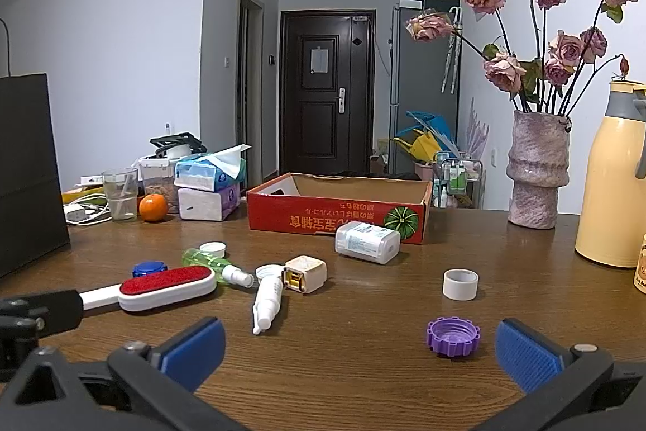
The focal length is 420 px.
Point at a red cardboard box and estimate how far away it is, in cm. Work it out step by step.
Location: (293, 201)
Edge pixels: (247, 201), (427, 212)
Span in pixels = √((427 - 247)² + (212 - 201)²) = 180 px
Real span ≈ 32.9 cm
Distance = focal length × real span / span in pixels = 420 × 32.9 / 180 = 76.8 cm
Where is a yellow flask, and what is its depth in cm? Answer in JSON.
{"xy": [626, 161], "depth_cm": 57.4}
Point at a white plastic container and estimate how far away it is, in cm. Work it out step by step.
Location: (368, 242)
Edge pixels: (335, 234), (398, 249)
Span in pixels = √((398 - 335)² + (249 - 234)²) = 65 px
Real span ≈ 10.0 cm
Distance = focal length × real span / span in pixels = 420 × 10.0 / 65 = 64.6 cm
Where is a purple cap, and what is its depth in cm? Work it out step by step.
Location: (449, 335)
Edge pixels: (426, 336), (480, 336)
Span in pixels = 480 - 426 = 54 px
Real span ≈ 5.4 cm
Distance = focal length × real span / span in pixels = 420 × 5.4 / 54 = 42.0 cm
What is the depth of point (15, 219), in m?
0.521
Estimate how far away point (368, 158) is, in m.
5.205
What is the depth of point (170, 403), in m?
0.064
